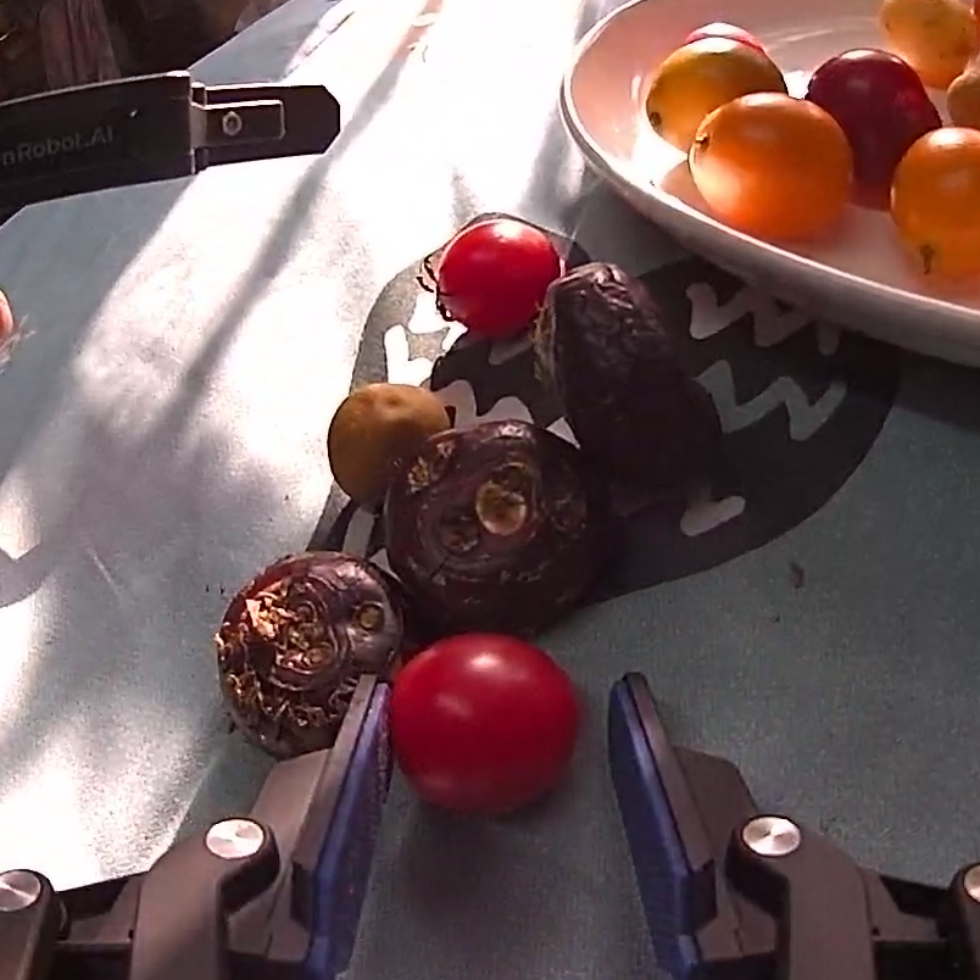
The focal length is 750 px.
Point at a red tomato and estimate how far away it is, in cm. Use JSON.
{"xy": [483, 711], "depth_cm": 11.1}
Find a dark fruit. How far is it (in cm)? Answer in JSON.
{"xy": [313, 623], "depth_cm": 13.5}
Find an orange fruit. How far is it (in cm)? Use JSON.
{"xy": [963, 204], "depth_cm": 13.4}
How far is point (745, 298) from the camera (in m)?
0.17
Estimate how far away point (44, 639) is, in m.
0.18
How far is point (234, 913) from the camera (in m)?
0.07
